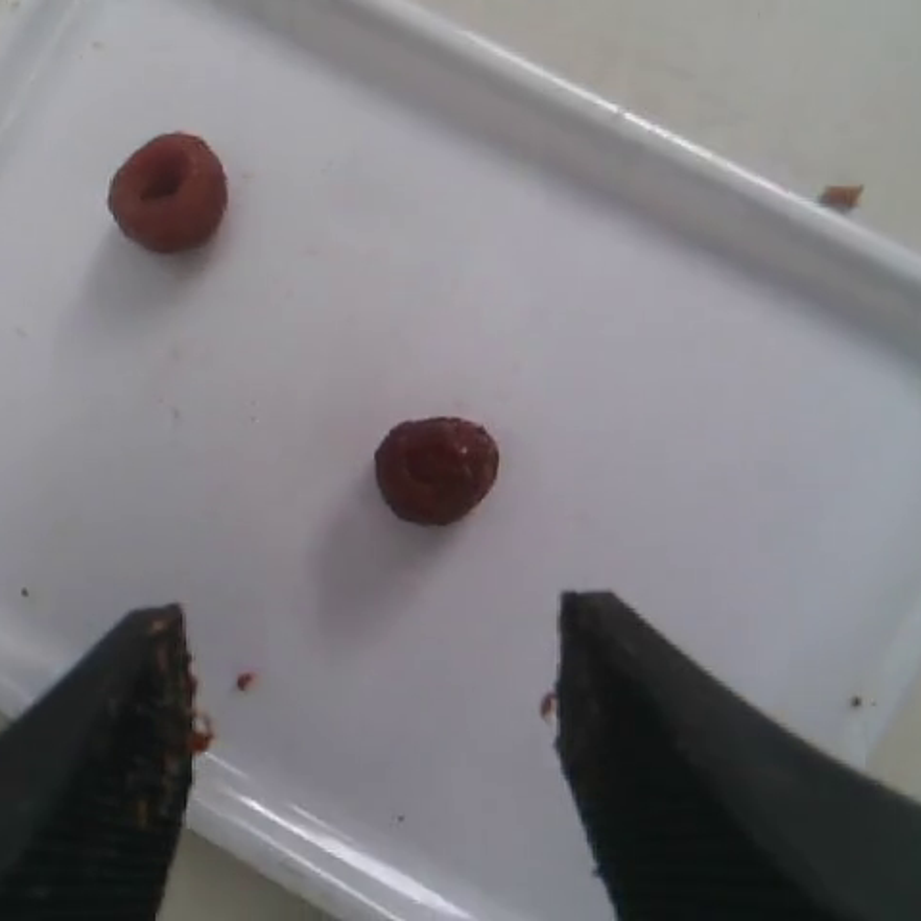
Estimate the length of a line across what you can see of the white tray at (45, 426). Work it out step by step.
Real size ≈ 19.7 cm
Edge pixels: (192, 808), (593, 98)
Size in pixels = √((593 − 192)² + (808 − 98)²) = 815 px
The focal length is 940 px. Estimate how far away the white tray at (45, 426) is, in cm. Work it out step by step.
Distance = focal length × real size / size in pixels = 940 × 19.7 / 815 = 22.7 cm
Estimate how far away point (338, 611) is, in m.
0.231
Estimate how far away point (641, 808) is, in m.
0.091
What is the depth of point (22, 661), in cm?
23.6
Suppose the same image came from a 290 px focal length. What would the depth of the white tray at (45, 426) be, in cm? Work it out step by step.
Distance = focal length × real size / size in pixels = 290 × 19.7 / 815 = 7.0 cm
